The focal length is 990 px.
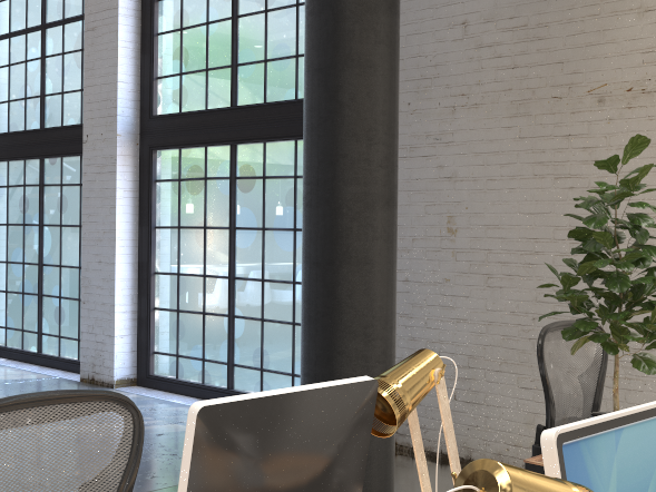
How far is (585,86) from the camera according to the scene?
19.2ft

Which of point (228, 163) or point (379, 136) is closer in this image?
point (379, 136)

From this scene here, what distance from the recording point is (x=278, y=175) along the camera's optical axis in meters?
7.98

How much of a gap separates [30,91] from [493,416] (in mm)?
6596

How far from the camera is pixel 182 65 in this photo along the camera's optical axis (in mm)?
8785

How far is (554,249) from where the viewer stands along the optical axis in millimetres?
5997

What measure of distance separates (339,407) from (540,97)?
4477 mm

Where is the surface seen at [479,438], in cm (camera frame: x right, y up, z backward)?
(95, -121, -635)

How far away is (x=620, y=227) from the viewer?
326cm

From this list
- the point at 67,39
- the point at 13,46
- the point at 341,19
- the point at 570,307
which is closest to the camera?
the point at 570,307

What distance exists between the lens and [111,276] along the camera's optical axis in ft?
29.5

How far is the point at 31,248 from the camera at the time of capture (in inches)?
413

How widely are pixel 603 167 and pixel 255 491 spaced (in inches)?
77.2

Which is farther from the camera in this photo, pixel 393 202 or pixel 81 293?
pixel 81 293

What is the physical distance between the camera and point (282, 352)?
797 cm

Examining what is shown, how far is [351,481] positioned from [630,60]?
4.30 m

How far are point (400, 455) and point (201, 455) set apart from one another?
508 centimetres

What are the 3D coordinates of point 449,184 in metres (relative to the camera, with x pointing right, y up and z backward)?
(0.79, 0.40, -6.49)

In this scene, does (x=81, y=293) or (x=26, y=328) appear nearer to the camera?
(x=81, y=293)

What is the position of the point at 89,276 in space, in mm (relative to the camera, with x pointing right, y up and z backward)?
(-2253, -290, -9216)

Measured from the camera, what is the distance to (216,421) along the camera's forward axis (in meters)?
1.69

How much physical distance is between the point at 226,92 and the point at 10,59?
3670mm

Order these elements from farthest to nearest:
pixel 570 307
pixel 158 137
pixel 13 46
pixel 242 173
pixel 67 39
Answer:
pixel 13 46
pixel 67 39
pixel 158 137
pixel 242 173
pixel 570 307
